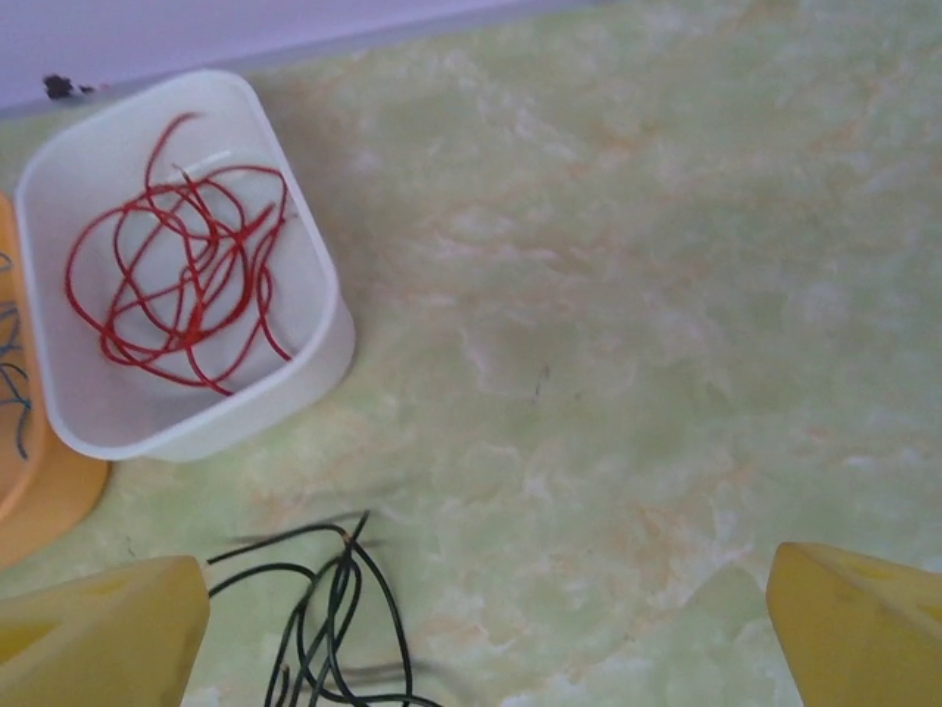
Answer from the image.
The left/right displacement of the orange tray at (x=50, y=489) relative to the tool tip is 0.22 m to the left.
Projected onto the approach axis, the distance from the fingertips to the orange tray comes to 0.17 m.
